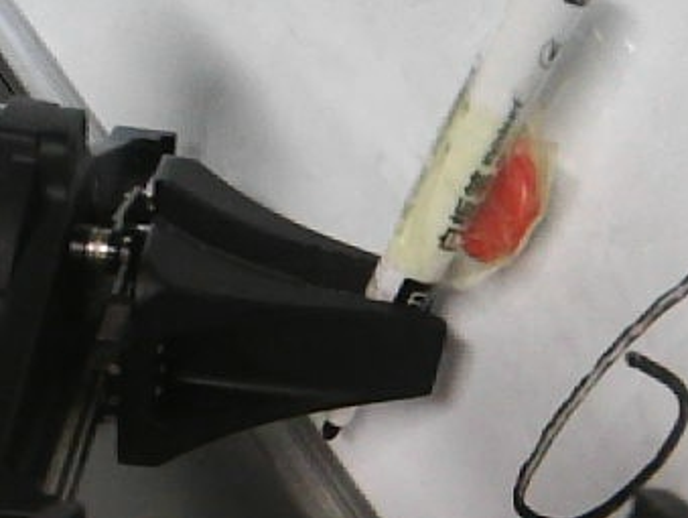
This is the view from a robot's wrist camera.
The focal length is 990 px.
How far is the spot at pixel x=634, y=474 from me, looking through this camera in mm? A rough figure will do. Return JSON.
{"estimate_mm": 213}
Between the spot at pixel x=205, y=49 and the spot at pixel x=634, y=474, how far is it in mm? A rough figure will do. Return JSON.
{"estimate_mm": 202}
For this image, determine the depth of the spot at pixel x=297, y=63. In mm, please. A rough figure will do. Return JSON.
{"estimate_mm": 302}
